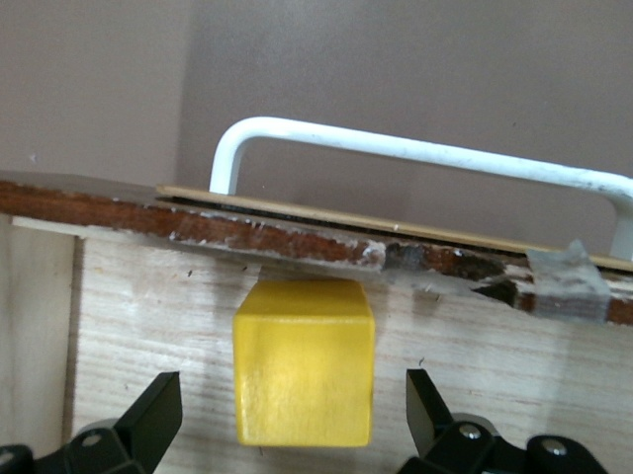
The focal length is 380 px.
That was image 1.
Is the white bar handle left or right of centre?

right

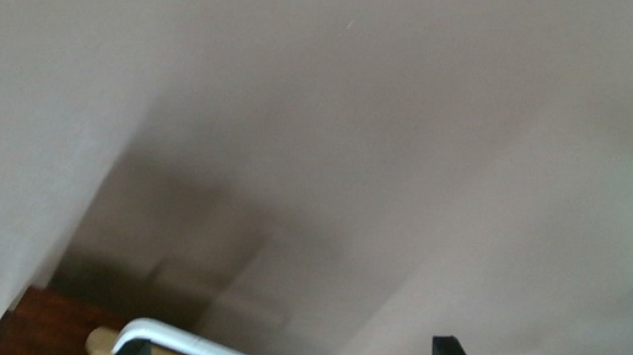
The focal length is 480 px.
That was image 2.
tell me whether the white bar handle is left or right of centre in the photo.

left

